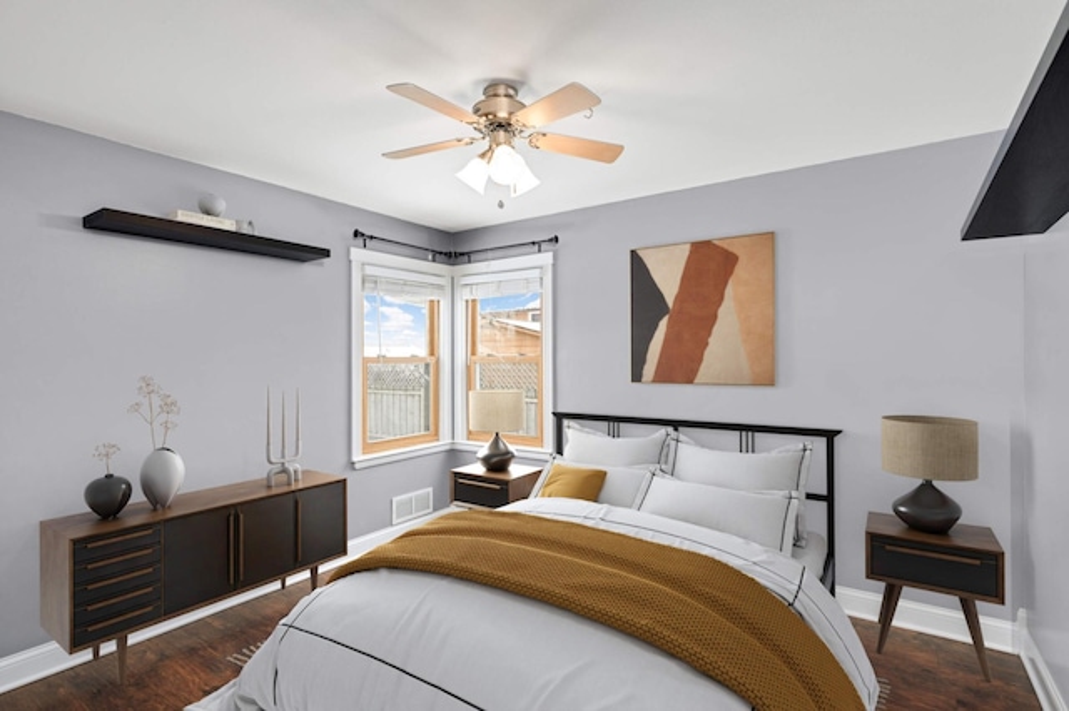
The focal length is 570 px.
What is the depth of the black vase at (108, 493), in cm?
272.9
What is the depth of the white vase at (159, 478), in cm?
290.6
